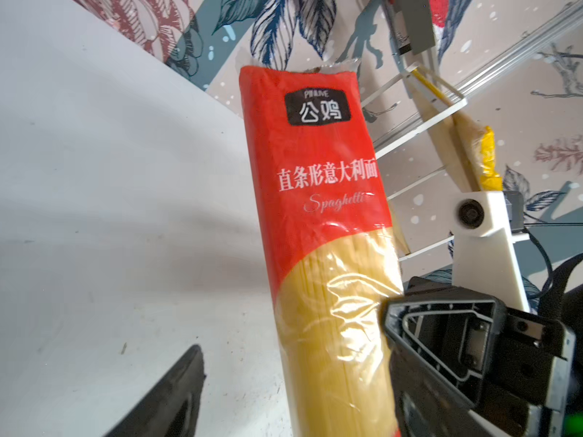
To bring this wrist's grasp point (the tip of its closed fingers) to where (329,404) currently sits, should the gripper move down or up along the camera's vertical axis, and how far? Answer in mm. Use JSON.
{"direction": "down", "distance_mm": 43}

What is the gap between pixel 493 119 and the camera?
0.69 metres

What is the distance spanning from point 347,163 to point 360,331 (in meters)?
0.09

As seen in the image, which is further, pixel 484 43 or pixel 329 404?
pixel 484 43

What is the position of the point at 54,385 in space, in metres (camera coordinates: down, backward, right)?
(0.104, -0.169, -0.158)

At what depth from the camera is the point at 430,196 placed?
29.72 inches

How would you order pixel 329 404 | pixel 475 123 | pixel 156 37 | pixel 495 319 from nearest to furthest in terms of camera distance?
pixel 329 404, pixel 495 319, pixel 475 123, pixel 156 37

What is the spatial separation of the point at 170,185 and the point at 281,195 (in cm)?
23.4

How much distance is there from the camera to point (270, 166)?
0.15 meters

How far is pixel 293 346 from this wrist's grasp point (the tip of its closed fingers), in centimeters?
4.7

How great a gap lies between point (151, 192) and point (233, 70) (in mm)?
349

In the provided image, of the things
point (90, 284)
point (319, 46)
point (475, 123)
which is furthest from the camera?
point (319, 46)

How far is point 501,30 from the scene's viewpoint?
2.036 ft

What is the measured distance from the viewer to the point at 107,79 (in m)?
0.32

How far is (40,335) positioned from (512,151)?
94.1cm

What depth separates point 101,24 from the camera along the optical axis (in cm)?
34.7

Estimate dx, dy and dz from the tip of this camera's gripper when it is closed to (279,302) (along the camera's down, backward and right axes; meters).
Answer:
(-0.004, -0.049, -0.008)

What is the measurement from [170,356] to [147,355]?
0.069ft

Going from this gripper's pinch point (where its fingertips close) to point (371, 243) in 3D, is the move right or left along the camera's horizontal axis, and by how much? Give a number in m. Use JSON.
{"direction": "right", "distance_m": 0.048}

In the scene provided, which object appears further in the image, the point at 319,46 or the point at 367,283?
the point at 319,46

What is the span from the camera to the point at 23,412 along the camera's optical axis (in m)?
0.15

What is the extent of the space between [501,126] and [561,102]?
0.12 metres

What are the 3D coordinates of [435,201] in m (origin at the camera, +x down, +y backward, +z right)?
(-0.048, -0.746, 0.442)

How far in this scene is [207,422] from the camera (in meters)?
0.23

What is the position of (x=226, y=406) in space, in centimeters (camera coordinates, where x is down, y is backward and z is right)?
(17.6, -25.1, -6.5)

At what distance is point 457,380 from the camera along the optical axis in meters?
0.15

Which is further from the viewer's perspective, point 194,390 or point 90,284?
point 90,284
